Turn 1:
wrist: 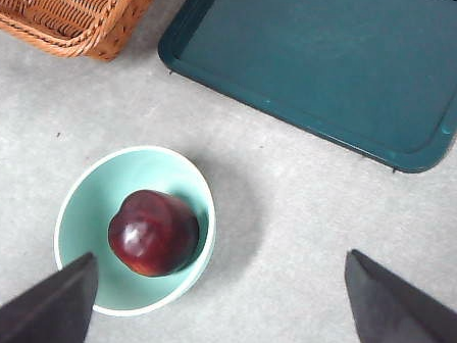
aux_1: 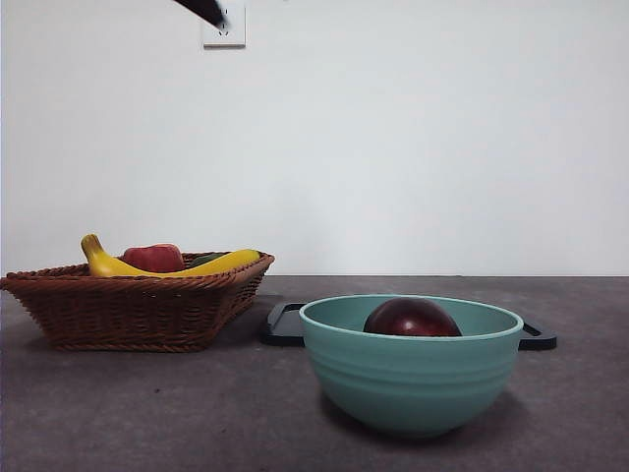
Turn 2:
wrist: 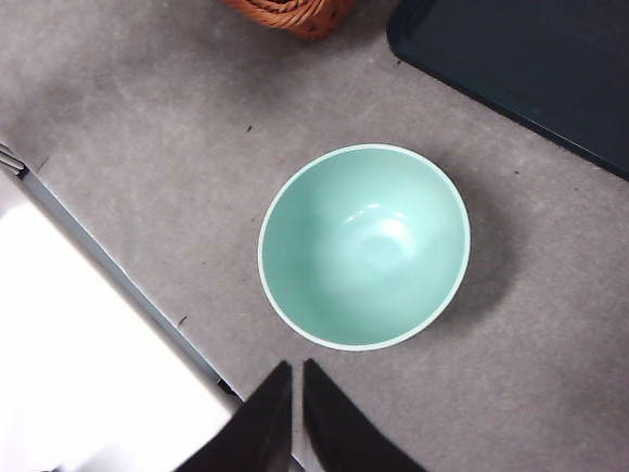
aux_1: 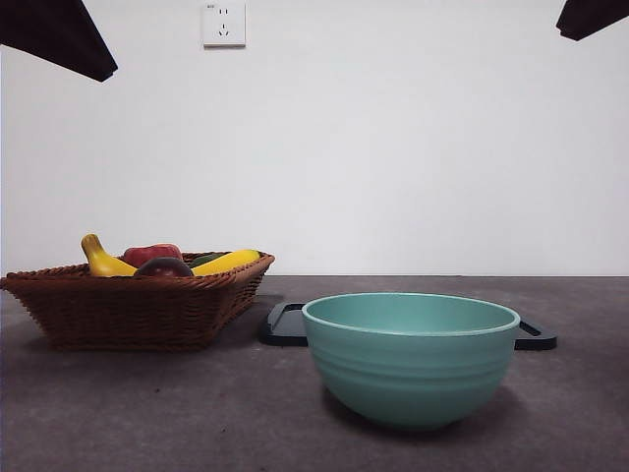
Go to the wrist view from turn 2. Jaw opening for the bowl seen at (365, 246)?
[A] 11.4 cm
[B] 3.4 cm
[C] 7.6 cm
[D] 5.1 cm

[A]

